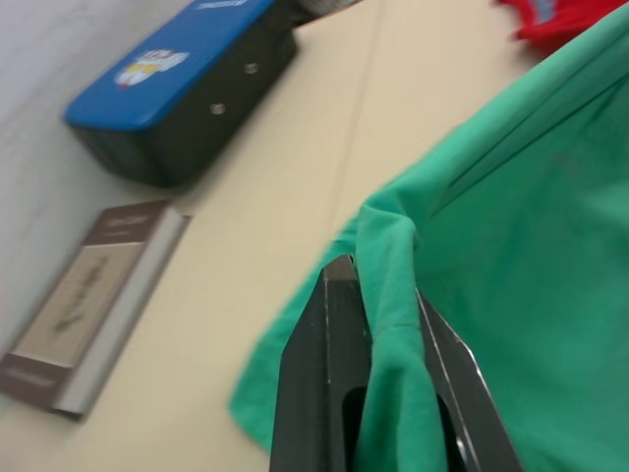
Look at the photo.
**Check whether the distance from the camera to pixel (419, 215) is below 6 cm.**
No

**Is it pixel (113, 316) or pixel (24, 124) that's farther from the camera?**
Pixel (24, 124)

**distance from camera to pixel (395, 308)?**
6.4 cm

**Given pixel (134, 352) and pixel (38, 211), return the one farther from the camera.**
Pixel (38, 211)

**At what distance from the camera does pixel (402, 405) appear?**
5.7 cm

